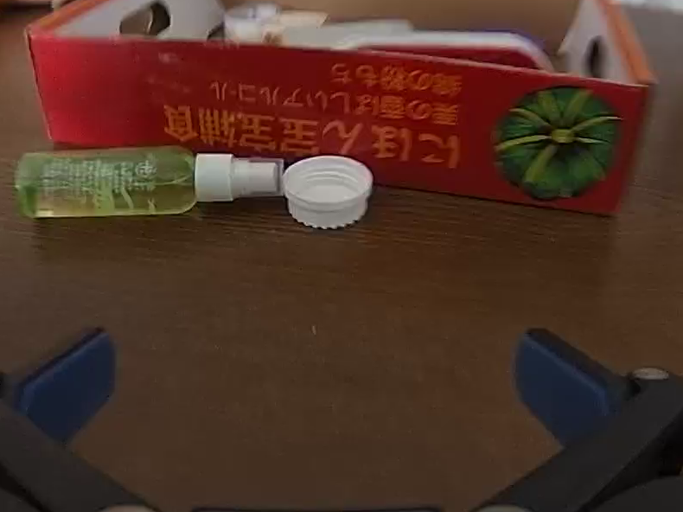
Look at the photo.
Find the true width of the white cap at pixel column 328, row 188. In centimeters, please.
Looks like 3.8 centimeters.
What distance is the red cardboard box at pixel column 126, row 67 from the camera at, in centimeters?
It's about 31.7 centimeters away.
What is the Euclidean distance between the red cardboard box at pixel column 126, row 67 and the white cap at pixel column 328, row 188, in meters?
The distance is about 0.124 meters.
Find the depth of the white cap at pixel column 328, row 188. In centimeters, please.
Approximately 28.5 centimeters.
